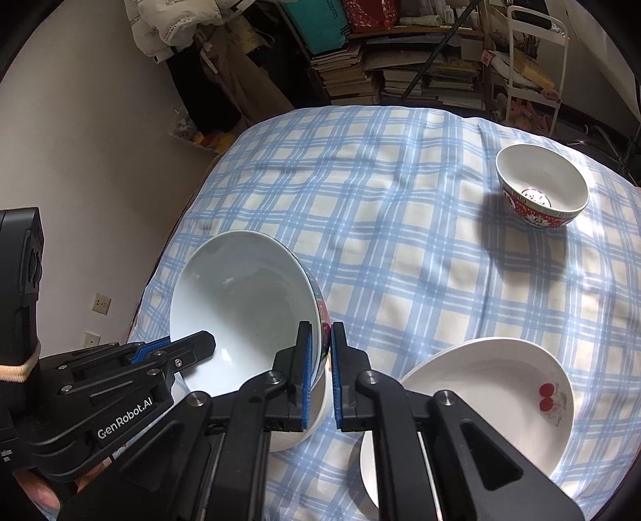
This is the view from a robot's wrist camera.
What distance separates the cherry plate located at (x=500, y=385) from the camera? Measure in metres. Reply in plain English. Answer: Along the camera's viewing axis, the cherry plate located at (x=500, y=385) is 0.150 m out.
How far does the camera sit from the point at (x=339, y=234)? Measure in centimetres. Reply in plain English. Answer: The point at (x=339, y=234) has a depth from the camera of 27.0 cm.
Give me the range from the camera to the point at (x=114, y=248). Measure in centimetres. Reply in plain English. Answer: The point at (x=114, y=248) lies at roughly 83.3 cm from the camera.
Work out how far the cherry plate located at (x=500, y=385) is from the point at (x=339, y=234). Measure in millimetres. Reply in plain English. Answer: Taking depth into account, the cherry plate located at (x=500, y=385) and the point at (x=339, y=234) are 224 mm apart.
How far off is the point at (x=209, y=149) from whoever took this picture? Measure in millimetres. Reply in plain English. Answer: The point at (x=209, y=149) lies at roughly 993 mm from the camera.
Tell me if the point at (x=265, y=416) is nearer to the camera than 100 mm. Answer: yes
